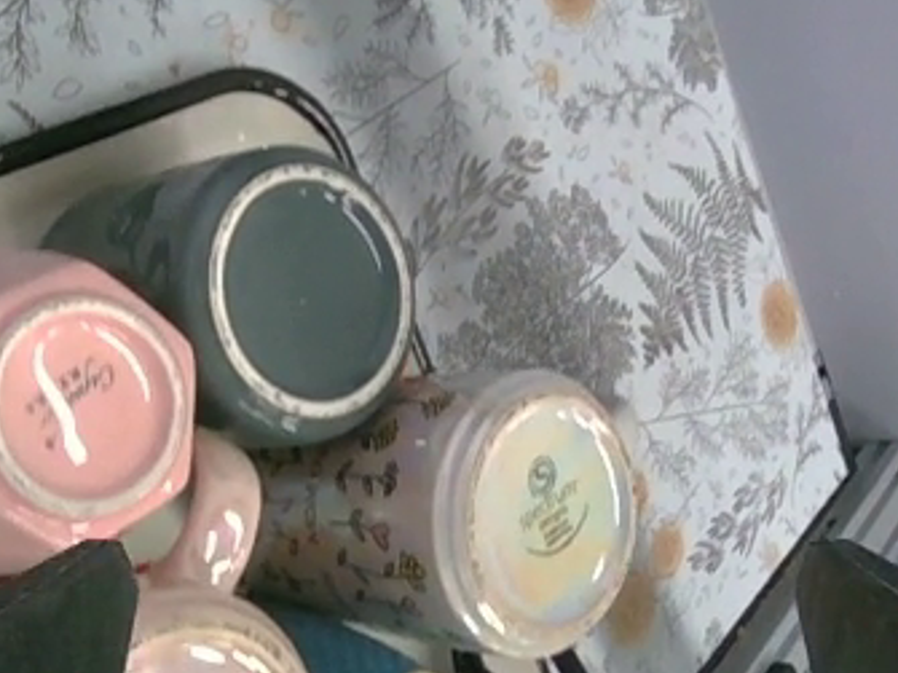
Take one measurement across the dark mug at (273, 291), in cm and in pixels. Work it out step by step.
Actual size ~ 8.8 cm
Edges: (168, 172), (377, 409)
Apparent size = sqrt((377 - 168)**2 + (409 - 172)**2) = 316 px
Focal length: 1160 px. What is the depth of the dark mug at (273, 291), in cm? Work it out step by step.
Distance = focal length * actual size / apparent size = 1160 * 8.8 / 316 = 32.3 cm
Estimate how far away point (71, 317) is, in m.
0.25
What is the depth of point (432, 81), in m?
0.49
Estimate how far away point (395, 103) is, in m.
0.47
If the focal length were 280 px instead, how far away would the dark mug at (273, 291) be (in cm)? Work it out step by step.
Distance = focal length * actual size / apparent size = 280 * 8.8 / 316 = 7.8 cm
